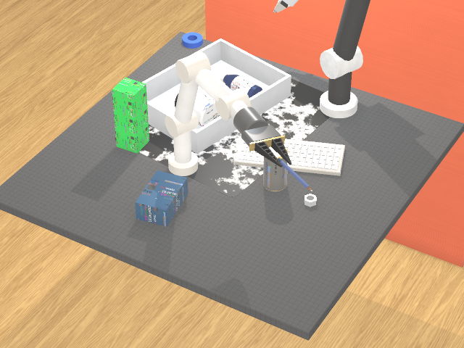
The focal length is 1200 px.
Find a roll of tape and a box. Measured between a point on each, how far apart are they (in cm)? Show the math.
Roll of tape: at (191, 43), depth ≈ 388.3 cm
Box: at (130, 114), depth ≈ 338.5 cm
Offset across the image ≈ 29.8 cm
Depth offset = 388.3 - 338.5 = 49.8 cm
Distance = sqrt(offset across the image^2 + depth offset^2) = sqrt(29.8^2 + 49.8^2) = 58.0 cm
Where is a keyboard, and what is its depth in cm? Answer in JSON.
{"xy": [300, 156], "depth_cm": 342.3}
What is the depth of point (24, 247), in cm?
422.6
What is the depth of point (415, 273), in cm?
411.5
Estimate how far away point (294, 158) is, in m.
3.418
